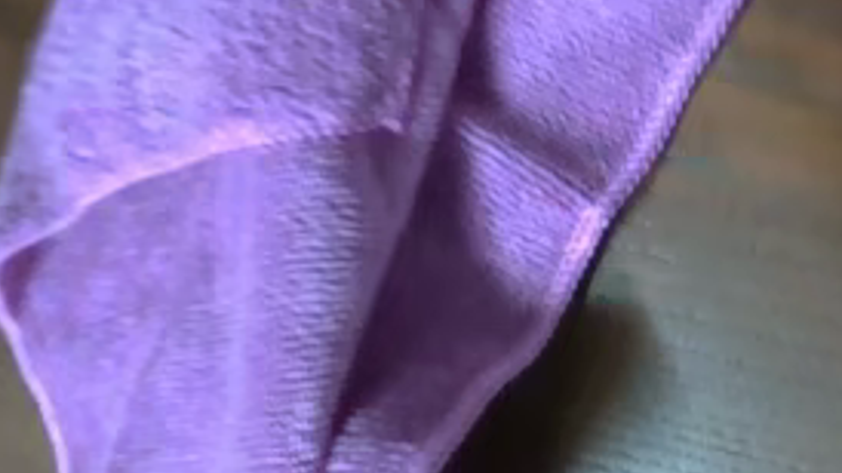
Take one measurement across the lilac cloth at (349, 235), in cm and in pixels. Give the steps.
True size ≈ 12.4 cm
Edge pixels: (28, 82), (547, 329)
Size in pixels = √((547 - 28)² + (329 - 82)²) = 575 px
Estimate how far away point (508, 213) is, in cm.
20.7
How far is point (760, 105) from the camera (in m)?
0.194
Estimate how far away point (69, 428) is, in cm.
25.8
